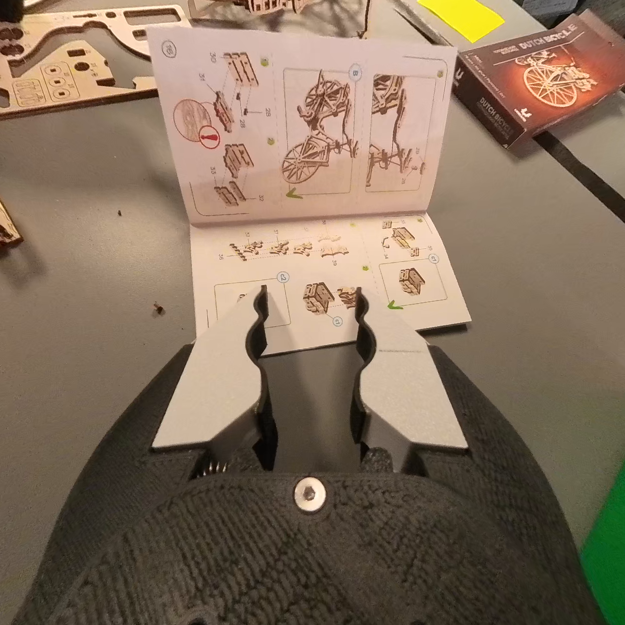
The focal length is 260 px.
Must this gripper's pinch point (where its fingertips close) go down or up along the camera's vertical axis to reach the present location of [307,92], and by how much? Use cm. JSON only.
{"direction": "up", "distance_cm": 10.2}

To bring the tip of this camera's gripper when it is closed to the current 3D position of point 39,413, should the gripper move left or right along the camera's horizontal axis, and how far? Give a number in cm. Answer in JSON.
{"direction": "left", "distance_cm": 12.4}

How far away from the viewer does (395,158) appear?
0.165 metres

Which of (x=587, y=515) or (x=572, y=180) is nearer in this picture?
(x=587, y=515)

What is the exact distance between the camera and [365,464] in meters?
0.058

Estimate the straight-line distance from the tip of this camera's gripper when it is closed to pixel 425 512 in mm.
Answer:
119

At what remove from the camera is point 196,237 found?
159 millimetres

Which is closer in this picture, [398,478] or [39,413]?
[398,478]

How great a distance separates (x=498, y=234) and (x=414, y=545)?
0.727 feet

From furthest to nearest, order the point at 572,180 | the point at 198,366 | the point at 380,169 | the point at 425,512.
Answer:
the point at 572,180
the point at 380,169
the point at 198,366
the point at 425,512

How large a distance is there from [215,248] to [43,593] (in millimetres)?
144

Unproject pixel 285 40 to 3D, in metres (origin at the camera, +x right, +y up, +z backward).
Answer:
(-0.013, 0.131, -0.126)

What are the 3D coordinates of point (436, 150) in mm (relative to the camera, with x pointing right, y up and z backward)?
(79, 103, -167)

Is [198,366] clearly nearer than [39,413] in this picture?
Yes

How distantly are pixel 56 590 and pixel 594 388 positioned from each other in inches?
10.16

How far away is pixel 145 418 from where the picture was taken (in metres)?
0.069

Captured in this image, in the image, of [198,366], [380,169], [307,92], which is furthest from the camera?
[380,169]

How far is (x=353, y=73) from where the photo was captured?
5.43 inches

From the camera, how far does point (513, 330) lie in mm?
174

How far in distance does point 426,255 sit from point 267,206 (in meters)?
0.112

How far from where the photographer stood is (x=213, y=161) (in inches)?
5.75

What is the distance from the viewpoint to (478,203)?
0.676ft

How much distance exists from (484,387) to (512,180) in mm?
179

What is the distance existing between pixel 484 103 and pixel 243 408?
1.016 ft

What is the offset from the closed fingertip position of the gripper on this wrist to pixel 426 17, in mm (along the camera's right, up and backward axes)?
(122, 301, -127)

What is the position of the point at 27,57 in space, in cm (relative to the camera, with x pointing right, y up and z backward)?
(-19.6, 17.5, -18.0)

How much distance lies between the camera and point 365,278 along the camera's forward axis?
6.63 inches
